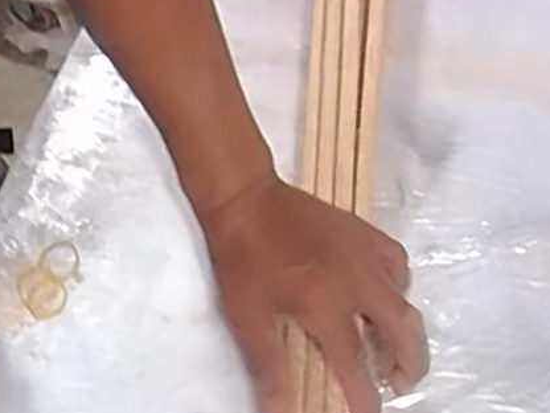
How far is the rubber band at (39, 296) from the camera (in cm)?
56.7
